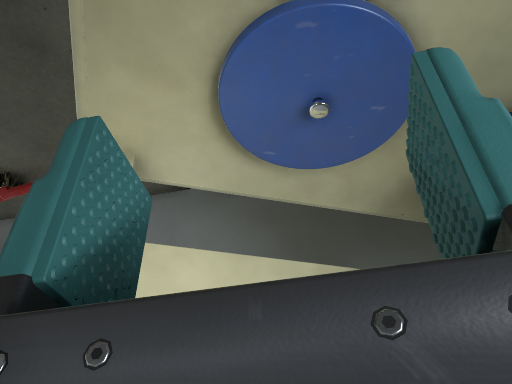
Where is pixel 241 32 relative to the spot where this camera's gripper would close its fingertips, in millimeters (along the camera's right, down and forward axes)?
(-15, -129, 275)

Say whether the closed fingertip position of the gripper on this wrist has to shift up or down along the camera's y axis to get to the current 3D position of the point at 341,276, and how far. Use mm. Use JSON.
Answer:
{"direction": "down", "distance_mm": 29}

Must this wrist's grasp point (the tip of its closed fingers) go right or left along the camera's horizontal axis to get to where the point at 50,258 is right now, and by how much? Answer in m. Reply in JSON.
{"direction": "left", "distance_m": 0.044}

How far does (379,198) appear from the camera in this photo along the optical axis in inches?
23.13

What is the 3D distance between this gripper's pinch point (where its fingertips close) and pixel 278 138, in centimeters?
35.6

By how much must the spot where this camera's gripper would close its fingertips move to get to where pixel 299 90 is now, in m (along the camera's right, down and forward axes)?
(0.041, -0.083, 0.305)

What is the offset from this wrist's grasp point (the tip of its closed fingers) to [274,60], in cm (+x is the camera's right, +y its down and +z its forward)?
(1.5, -10.5, 28.1)

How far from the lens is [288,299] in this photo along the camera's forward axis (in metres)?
0.066

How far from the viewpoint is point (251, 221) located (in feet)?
3.575

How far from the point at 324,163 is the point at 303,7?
0.620 feet

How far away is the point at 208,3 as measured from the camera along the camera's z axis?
15.26 inches

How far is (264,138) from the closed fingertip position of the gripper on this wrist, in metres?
0.355

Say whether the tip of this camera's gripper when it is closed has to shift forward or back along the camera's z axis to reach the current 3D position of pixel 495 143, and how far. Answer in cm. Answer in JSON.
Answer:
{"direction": "back", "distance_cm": 4.6}

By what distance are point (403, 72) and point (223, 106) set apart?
0.177m

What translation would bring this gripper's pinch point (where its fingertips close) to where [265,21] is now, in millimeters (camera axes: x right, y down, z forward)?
(7, -131, 254)

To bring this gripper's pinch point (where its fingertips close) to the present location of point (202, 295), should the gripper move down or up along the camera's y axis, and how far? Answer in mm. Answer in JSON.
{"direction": "down", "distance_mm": 32}

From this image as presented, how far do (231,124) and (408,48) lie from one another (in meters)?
0.186

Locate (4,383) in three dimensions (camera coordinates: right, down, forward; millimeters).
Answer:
(-38, 29, 68)

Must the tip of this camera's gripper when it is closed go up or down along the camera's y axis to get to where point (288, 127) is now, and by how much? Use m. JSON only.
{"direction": "up", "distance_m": 0.052}

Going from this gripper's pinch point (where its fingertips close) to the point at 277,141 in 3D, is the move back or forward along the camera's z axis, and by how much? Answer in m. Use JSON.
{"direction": "forward", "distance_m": 0.356}
